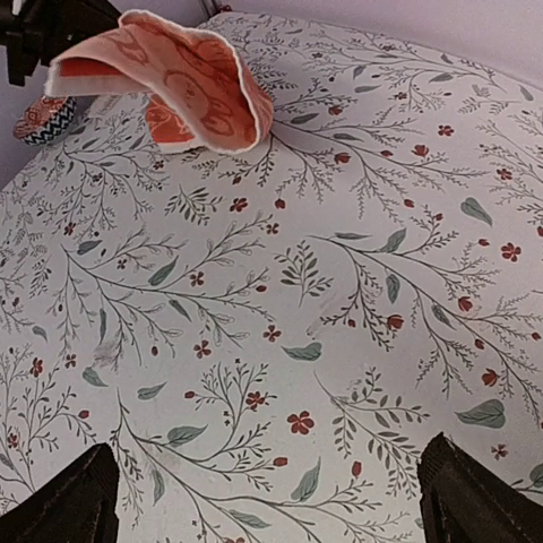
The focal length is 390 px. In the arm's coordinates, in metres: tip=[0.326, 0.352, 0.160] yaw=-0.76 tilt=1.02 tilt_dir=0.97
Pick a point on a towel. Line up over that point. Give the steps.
Towel: pixel (206, 72)
Going straight down, the gripper lands at: (331, 473)
Offset right in the picture ≈ -0.054 m
Offset up in the picture ≈ 0.281 m
Picture right, in the arm's axes = (cos(yaw), sin(yaw)) = (cos(-0.76), sin(-0.76)) = (0.725, -0.689)
Picture up, in the arm's axes = (-sin(yaw), cos(yaw)) = (0.689, 0.725)
Move = offset right × picture right + offset up × picture up = -0.054 × (0.725, -0.689) + 0.281 × (0.689, 0.725) = (0.154, 0.241) m
Goal = tip + move = (0.326, 0.352) + (0.154, 0.241) = (0.480, 0.593) m
Distance to move = √(0.154² + 0.241²) = 0.286 m
Lined up already (within 0.02 m)? 0.286 ≥ 0.02, so no
